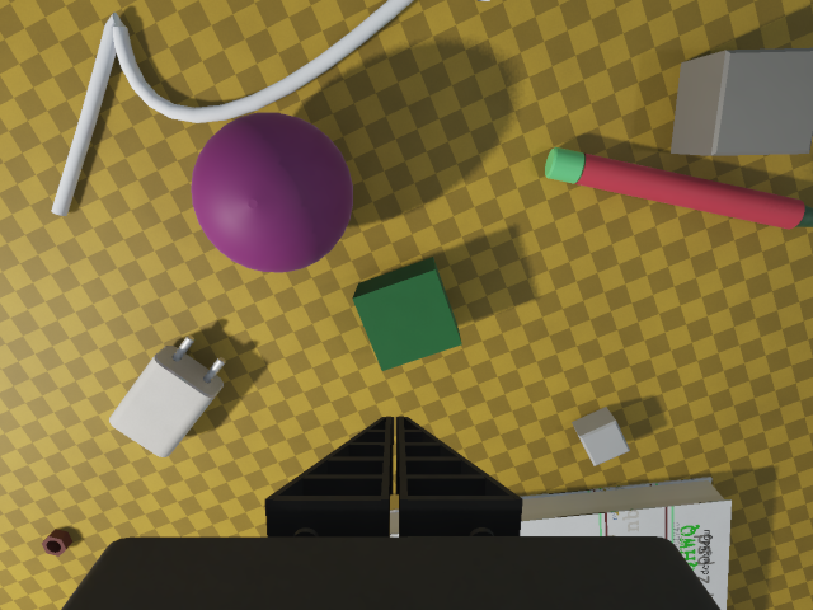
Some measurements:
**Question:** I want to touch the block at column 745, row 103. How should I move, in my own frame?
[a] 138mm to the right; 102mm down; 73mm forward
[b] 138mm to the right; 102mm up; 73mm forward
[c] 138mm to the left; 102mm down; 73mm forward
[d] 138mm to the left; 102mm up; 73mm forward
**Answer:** b

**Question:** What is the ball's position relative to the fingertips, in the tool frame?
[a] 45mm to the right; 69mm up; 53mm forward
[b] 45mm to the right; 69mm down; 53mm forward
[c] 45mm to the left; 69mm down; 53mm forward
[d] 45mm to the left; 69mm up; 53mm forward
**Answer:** d

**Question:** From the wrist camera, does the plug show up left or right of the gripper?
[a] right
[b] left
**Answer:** b

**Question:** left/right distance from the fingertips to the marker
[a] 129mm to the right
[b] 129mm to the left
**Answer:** a

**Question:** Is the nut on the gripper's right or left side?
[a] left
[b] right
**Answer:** a

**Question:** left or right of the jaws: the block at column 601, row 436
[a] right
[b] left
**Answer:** a

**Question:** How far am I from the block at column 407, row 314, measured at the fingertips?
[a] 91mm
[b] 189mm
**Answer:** a

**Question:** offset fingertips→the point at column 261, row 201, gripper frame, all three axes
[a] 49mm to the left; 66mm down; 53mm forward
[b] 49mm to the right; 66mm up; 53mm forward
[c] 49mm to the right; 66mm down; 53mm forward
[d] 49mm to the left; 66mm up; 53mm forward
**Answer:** d

